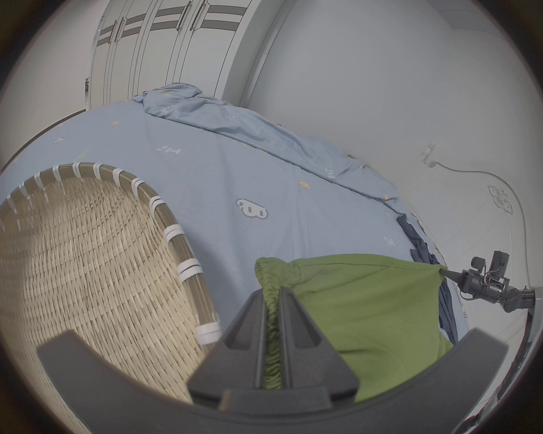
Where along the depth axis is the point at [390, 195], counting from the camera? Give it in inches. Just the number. 23.6
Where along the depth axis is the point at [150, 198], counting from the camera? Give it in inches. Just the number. 3.1
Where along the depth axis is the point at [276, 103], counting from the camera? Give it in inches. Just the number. 44.4
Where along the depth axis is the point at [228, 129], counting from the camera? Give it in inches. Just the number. 15.6
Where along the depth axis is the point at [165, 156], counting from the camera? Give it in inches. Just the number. 9.0
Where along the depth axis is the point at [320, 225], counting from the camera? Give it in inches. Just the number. 10.5
